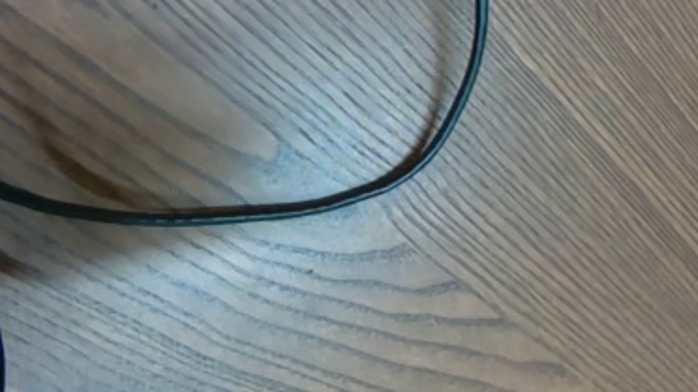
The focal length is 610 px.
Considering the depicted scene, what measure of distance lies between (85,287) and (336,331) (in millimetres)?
96

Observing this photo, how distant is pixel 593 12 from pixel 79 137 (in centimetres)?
21.0

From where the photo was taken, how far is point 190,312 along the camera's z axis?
227 mm

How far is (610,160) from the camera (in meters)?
0.28

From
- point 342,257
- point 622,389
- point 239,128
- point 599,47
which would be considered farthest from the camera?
point 622,389

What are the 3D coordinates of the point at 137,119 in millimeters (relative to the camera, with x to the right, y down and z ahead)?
(-70, -25, 209)

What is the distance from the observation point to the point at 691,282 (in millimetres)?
317

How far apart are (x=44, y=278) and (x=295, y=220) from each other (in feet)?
0.29

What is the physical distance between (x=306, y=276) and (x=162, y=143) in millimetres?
73

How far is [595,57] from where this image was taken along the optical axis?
267 mm

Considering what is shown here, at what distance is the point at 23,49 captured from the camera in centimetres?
19.4

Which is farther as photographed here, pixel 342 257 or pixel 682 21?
pixel 682 21

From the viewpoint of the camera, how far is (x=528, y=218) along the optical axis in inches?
10.68

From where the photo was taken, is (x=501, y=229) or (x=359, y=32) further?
(x=501, y=229)

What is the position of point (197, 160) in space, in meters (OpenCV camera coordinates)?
(-0.052, -0.012, 0.218)

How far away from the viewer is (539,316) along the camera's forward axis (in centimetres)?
28.6

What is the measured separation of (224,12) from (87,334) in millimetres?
121

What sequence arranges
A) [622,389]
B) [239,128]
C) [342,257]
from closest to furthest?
[239,128]
[342,257]
[622,389]

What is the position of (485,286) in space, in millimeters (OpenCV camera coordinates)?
(62, 41, 271)

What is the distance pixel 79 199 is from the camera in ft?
0.68

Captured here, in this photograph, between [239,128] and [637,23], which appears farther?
[637,23]

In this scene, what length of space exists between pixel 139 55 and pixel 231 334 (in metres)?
0.10

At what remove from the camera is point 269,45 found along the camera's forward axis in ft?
0.72
